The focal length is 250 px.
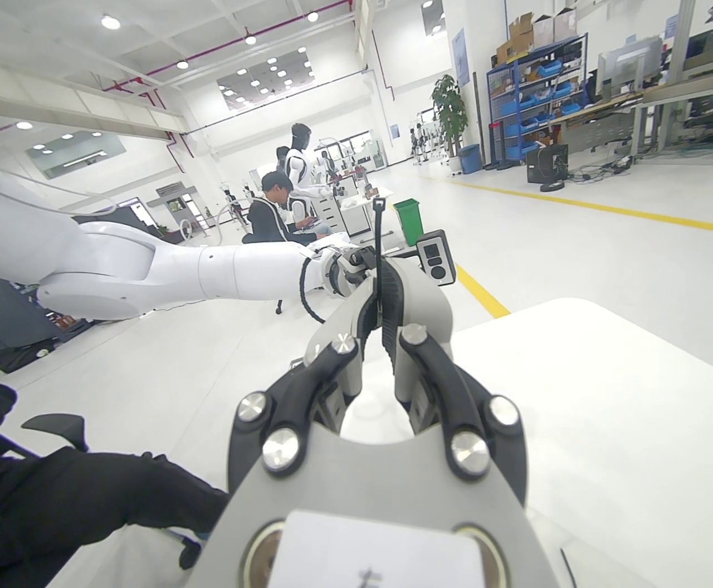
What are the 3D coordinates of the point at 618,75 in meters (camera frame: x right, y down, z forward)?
(2.731, -2.272, 2.814)

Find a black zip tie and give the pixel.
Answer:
(378, 233)

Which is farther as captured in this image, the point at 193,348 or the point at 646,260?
the point at 193,348

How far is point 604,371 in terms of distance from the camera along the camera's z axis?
36.3cm

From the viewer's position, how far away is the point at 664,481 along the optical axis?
248 millimetres

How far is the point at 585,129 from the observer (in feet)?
10.86

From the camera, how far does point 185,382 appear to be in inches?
72.02

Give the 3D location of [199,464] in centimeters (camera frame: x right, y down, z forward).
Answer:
(-87.4, 93.0, 121.8)

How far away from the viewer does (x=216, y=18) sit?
4.05 meters

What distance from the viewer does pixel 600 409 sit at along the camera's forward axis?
322mm

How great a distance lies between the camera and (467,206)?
338.6 centimetres

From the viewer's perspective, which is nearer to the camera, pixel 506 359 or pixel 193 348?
pixel 506 359

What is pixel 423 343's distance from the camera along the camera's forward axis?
8.3 cm

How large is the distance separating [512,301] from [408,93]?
6.08m

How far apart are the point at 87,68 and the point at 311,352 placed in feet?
22.27

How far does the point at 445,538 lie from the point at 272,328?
232.2cm

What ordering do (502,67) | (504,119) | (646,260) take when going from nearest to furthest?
(646,260)
(502,67)
(504,119)

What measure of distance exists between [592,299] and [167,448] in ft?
8.11
